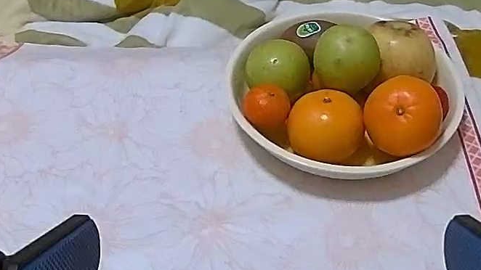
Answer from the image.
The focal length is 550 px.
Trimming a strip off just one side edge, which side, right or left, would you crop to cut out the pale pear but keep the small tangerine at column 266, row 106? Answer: right
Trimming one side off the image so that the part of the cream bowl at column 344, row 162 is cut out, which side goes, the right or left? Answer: right
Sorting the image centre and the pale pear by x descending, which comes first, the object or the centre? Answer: the object
